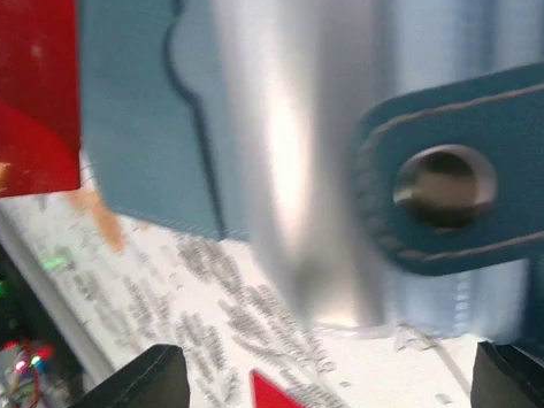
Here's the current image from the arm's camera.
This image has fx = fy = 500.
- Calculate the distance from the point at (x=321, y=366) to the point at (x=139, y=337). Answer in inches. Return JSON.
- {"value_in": 5.5}
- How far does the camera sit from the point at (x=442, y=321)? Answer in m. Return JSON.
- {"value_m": 0.096}
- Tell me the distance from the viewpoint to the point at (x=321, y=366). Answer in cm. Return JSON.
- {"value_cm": 14.7}
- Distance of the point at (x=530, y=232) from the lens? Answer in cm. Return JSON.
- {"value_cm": 6.1}
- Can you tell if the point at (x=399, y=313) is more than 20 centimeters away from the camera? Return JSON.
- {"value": false}
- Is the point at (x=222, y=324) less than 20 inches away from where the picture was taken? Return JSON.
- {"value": true}
